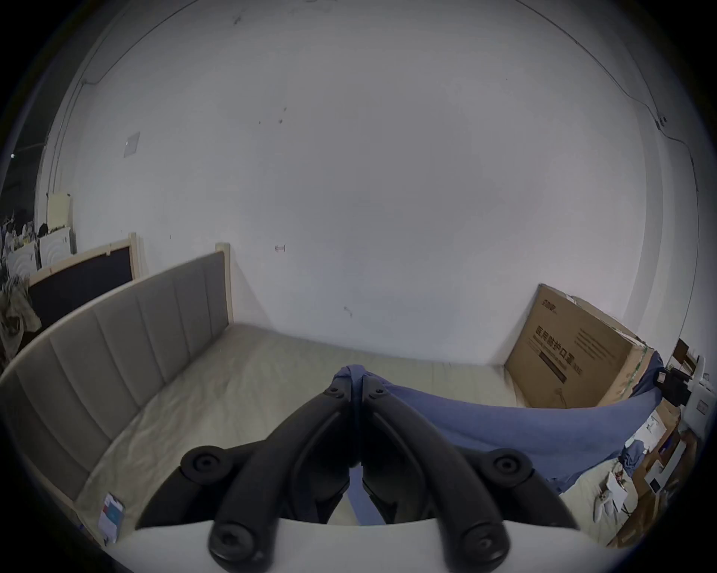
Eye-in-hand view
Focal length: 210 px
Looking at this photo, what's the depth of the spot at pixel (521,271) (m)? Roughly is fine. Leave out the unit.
0.81
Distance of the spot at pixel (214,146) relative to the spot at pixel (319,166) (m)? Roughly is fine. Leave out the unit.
0.57
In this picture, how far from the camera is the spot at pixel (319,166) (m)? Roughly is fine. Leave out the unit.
0.74
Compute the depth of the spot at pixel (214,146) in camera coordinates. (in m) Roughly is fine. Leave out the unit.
0.70
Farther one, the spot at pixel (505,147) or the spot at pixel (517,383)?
spot at pixel (517,383)
